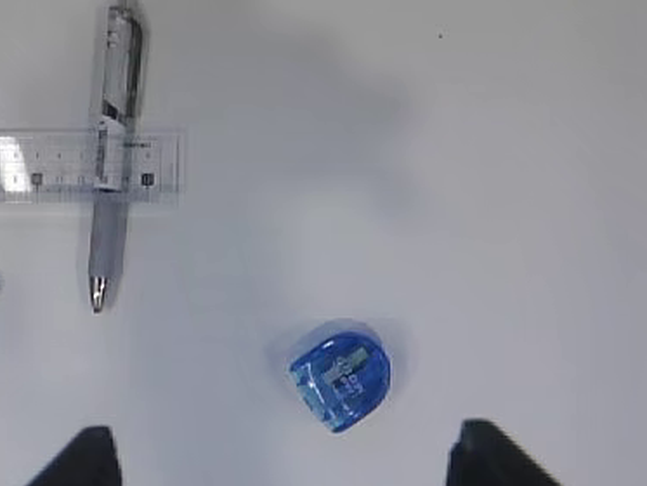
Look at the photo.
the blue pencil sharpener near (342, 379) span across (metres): 0.040
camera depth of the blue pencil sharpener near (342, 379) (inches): 14.2
